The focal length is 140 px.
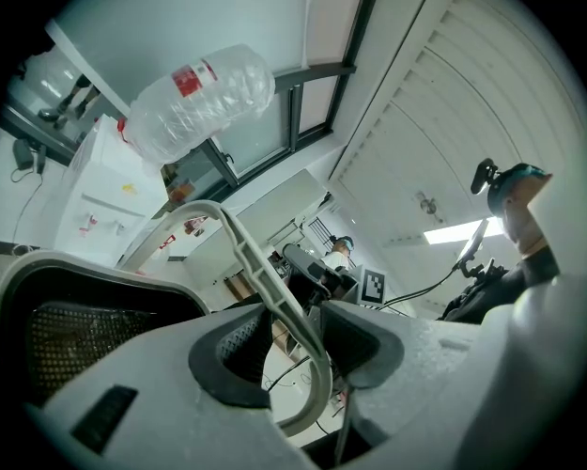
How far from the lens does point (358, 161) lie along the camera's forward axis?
7.003ft

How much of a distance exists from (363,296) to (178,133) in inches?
23.06

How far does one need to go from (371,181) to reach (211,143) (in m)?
2.40

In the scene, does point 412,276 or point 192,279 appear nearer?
point 192,279

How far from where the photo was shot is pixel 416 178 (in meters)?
1.43

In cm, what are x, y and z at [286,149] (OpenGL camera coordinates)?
(-8.4, 105.4, -159.4)

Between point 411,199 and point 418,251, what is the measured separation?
1.05 metres

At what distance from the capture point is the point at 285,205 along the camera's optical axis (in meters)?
1.58

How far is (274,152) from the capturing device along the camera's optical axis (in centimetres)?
156.3

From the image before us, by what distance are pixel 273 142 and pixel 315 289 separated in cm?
165.5

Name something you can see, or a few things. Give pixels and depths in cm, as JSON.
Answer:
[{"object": "white handle", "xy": [269, 282], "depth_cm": 9.9}]

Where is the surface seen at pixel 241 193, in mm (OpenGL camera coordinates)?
(-603, 486, -1561)

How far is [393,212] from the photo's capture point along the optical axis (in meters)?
2.18

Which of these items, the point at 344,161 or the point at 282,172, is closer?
the point at 282,172

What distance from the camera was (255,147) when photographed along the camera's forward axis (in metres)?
1.30

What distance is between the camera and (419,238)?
6.191ft

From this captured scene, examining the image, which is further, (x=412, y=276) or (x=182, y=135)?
(x=412, y=276)

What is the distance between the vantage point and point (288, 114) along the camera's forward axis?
1.09m
